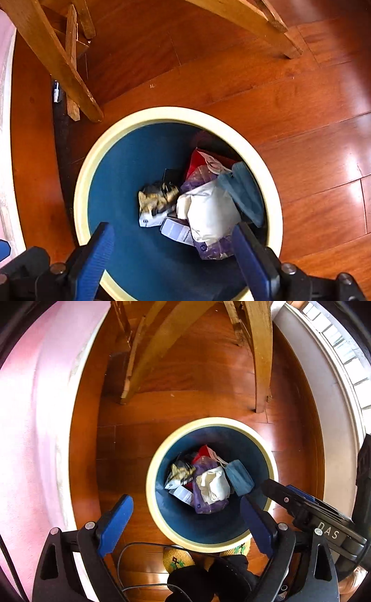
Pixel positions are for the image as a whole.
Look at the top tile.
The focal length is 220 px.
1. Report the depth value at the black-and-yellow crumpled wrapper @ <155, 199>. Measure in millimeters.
336 mm
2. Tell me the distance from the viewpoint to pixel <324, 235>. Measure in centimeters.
33.8 cm
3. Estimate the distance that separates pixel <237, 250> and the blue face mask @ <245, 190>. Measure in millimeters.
178 mm
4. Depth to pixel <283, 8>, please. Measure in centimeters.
39.6 cm
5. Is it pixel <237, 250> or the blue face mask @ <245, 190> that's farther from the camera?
The blue face mask @ <245, 190>
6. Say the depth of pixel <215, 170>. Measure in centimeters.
31.8 cm
